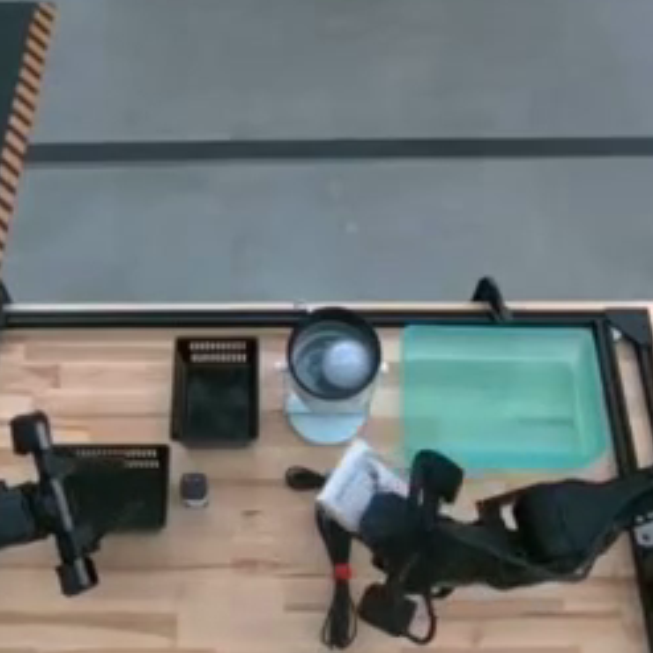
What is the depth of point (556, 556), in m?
0.702
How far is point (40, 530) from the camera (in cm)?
82.6
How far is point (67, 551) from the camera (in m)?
0.829
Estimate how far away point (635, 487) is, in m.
0.694
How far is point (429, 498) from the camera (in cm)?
86.0
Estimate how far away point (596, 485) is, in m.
0.707
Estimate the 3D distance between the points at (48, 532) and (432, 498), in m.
0.386
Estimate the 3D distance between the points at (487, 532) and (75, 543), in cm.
38.9
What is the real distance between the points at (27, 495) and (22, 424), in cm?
7.0
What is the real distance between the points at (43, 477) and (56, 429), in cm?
6.3
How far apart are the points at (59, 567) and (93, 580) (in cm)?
6.1
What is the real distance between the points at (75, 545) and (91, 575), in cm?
6.6
